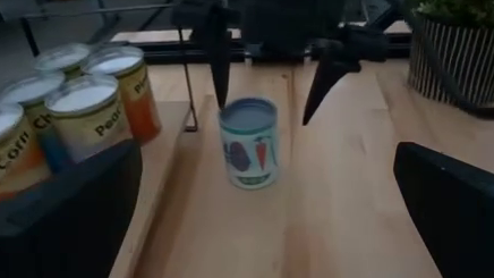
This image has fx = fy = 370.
Suppose an object were set at the exact midpoint of the orange can seen at (117, 60) and the blue-grey lid seen at (247, 116). Would it show up right of the orange can seen at (117, 60) in the image?
A: yes
B: no
Answer:
A
If arms enter from the left and right edges of the photo and the nearer arm always does the grasp, should the right arm take the orange can seen at (117, 60)?
A: yes
B: no
Answer:
B
If the image is cropped to the columns between its left edge and the white-topped can seen at (84, 104)'s center, is the blue-grey lid seen at (247, 116)'s center inside the crop?
A: no
B: yes
Answer:
A
Hit the white-topped can seen at (84, 104) sideways toward the nearest side edge of the frame. Which way is that, right or left?
A: right
B: left
Answer:
B
